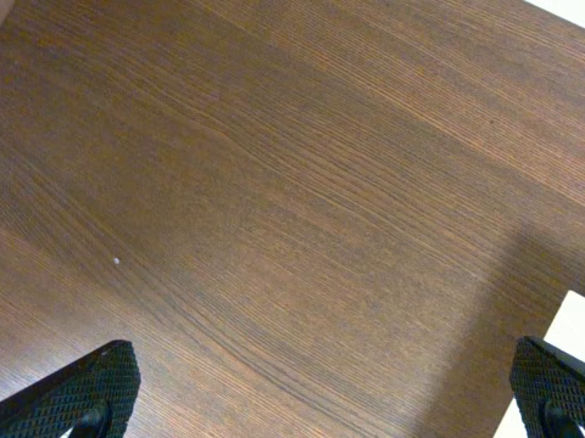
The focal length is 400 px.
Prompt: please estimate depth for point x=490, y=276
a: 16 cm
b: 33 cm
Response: b

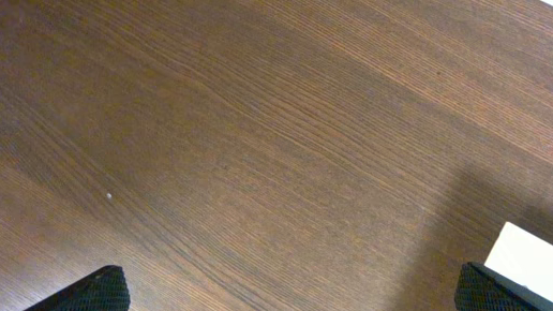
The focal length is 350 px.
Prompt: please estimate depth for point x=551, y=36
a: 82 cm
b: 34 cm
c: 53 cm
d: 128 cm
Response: b

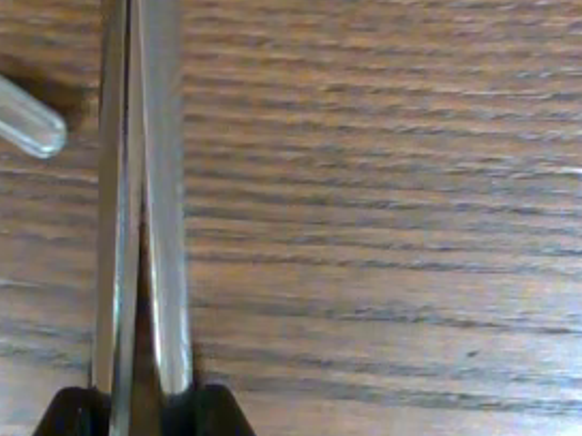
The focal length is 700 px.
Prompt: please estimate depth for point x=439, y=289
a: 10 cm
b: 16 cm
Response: a

